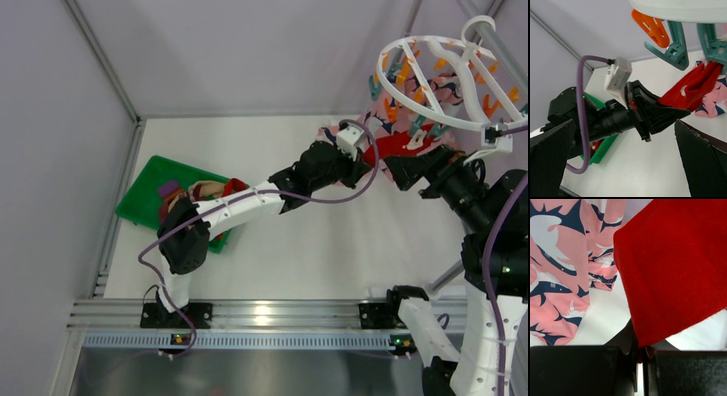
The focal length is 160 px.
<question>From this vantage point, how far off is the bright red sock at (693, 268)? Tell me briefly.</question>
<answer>Roughly 2.9 in from the viewpoint.</answer>
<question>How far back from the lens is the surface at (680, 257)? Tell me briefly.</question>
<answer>3.1 in from the camera.</answer>
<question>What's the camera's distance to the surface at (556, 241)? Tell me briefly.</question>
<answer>10.1 in, roughly.</answer>
